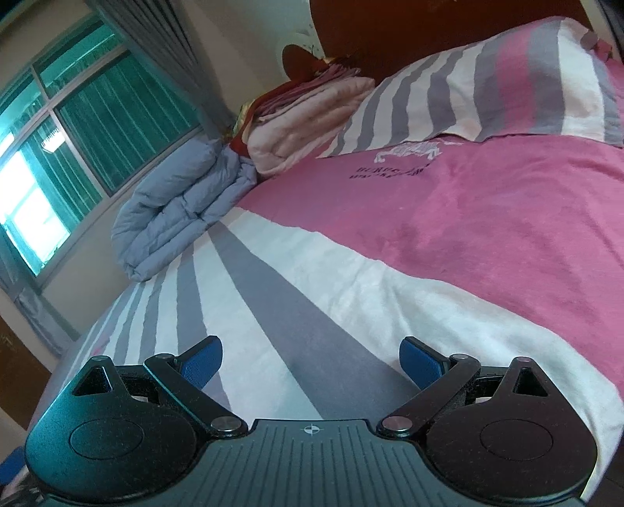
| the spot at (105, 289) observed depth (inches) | 55.0 |
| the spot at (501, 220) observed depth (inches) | 7.1 |
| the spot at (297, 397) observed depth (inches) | 6.7 |
